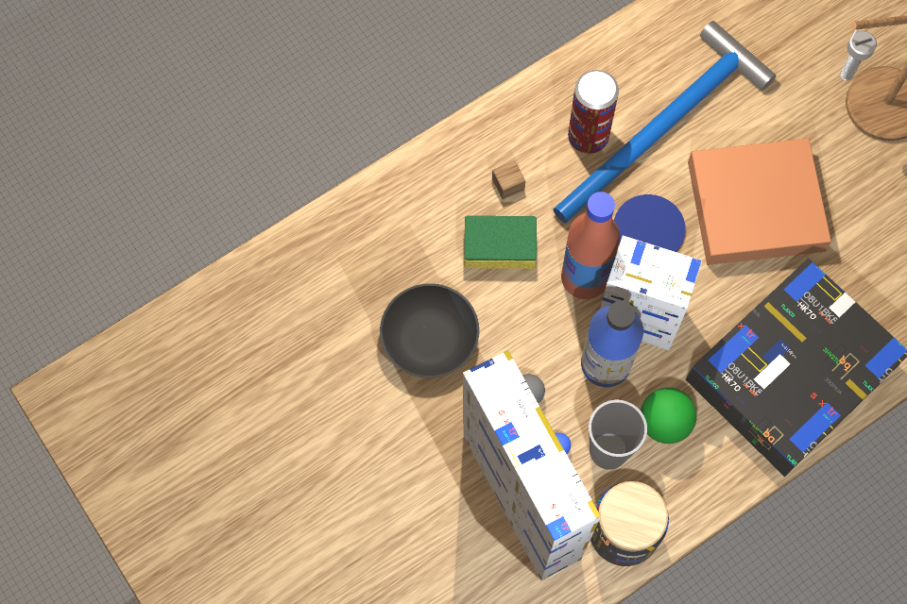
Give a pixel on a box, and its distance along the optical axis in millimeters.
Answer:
(796, 366), 1730 millimeters

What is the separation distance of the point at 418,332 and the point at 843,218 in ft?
1.822

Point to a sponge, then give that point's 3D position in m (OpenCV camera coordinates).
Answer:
[501,242], at (0.059, -0.074, 1.811)

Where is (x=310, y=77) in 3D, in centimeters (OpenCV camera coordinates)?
(-28.3, -44.4, 291.2)

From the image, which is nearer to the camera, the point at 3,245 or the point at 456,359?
the point at 456,359

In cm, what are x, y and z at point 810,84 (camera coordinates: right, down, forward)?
(46.4, -28.3, 191.7)

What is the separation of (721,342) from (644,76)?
1.289ft

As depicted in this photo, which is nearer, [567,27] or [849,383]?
[849,383]

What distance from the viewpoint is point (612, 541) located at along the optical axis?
1624 mm

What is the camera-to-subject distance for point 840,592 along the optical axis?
8.446 ft

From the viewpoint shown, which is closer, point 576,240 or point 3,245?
point 576,240

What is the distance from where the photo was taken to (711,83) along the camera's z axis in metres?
1.893

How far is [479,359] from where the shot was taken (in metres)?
1.799

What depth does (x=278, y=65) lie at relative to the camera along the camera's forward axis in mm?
2921

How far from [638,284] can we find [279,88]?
1.422m

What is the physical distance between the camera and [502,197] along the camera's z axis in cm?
186.3

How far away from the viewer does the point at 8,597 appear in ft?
8.476

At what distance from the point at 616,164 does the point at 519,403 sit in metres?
0.469

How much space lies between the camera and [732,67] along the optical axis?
190.3cm
